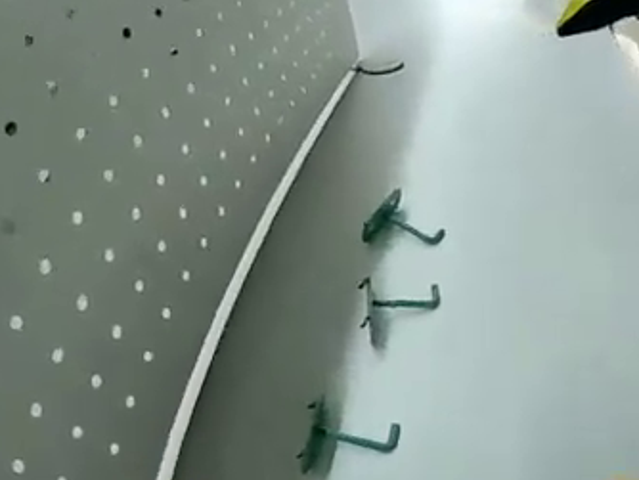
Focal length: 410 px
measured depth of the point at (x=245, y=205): 28.3 centimeters
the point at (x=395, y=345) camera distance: 21.2 centimeters
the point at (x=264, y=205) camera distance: 30.6 centimeters
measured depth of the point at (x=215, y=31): 22.9 centimeters
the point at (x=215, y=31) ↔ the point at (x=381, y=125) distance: 18.7 centimeters
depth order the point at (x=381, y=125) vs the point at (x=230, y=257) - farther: the point at (x=381, y=125)
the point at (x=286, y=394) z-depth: 21.1 centimeters
